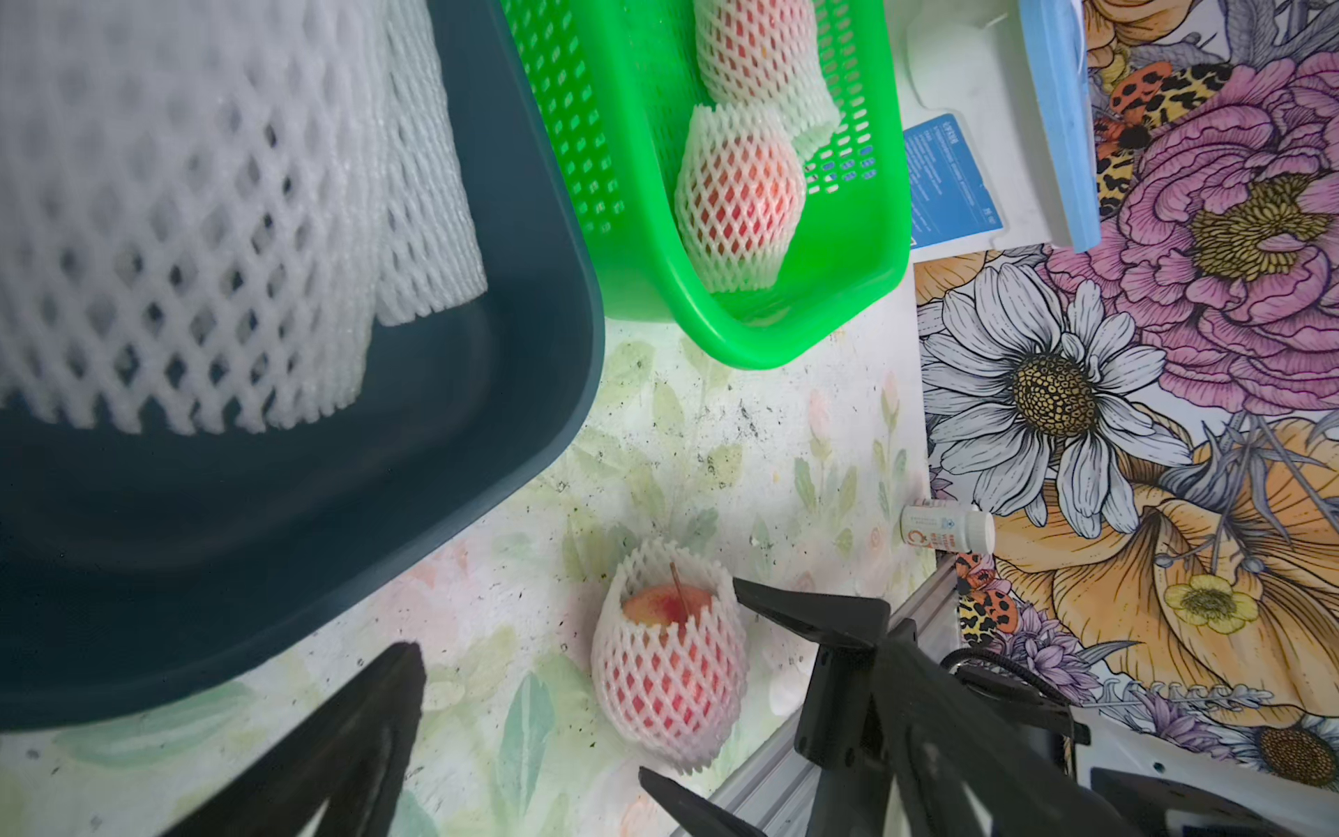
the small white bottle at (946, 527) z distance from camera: 50.6 centimeters.
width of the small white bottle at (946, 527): 5.1 centimeters.
